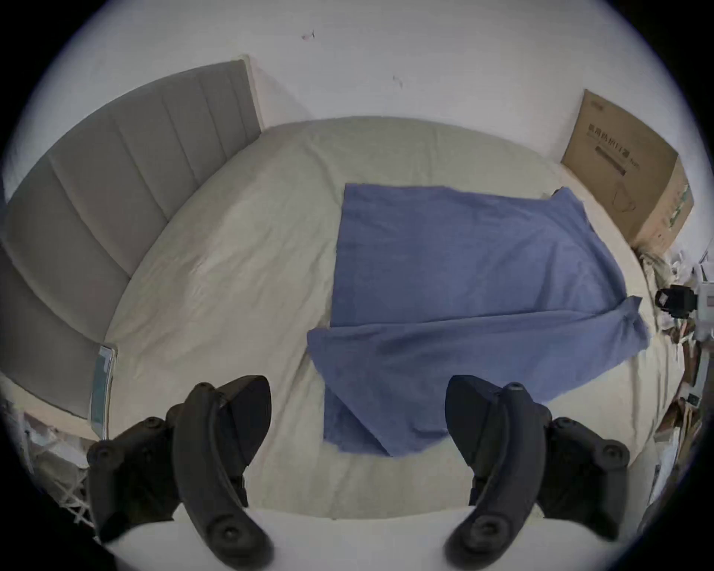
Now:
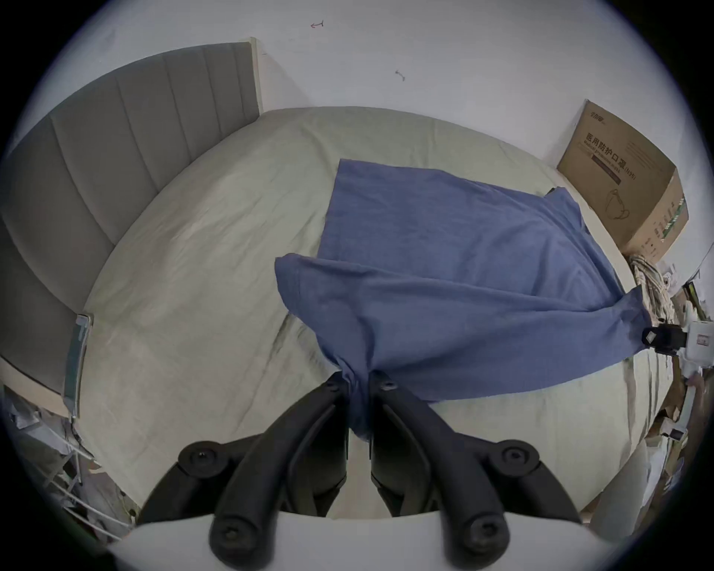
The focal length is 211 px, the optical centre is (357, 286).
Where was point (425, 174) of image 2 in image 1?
[431, 192]
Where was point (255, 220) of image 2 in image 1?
[268, 254]
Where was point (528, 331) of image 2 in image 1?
[532, 352]
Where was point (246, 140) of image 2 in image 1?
[250, 162]
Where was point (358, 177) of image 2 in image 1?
[364, 201]
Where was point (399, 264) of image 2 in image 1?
[409, 295]
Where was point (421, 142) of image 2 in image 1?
[425, 154]
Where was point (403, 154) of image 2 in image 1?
[408, 170]
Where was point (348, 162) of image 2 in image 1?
[354, 186]
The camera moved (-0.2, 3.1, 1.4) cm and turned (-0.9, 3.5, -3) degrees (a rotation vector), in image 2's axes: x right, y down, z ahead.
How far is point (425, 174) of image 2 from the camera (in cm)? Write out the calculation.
Same point in image 1: (431, 192)
Lens distortion: too large to triangulate
Estimated depth: about 32.6 cm
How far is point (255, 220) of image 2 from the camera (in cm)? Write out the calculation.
Same point in image 1: (268, 254)
Lens distortion: too large to triangulate
Estimated depth: about 24.3 cm
